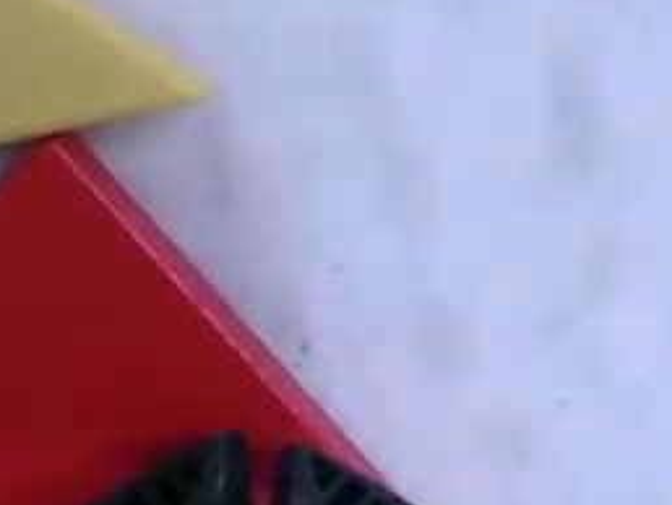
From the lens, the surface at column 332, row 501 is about 0.12 metres away.
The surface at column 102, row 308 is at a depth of 0.13 metres.
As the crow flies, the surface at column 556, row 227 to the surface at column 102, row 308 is 0.05 metres.
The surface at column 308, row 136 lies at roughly 0.13 metres from the camera.
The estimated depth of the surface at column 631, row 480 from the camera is 0.14 metres.
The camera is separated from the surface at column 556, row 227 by 0.13 metres.
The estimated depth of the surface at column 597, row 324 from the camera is 0.13 metres.
